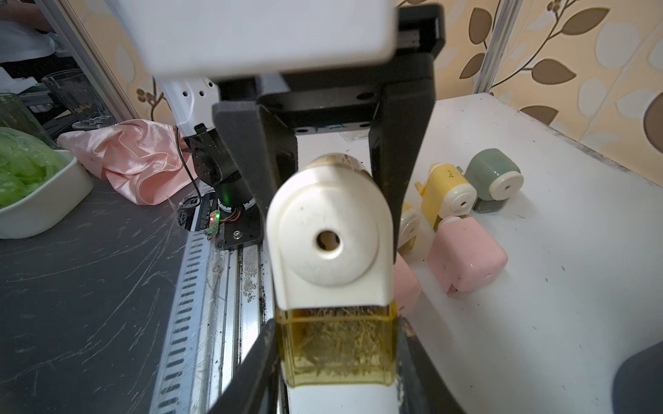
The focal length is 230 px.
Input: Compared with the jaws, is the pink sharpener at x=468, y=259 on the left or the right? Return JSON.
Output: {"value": "right"}
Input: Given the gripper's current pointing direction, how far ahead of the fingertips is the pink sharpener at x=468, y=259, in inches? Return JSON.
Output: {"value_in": 5.5}
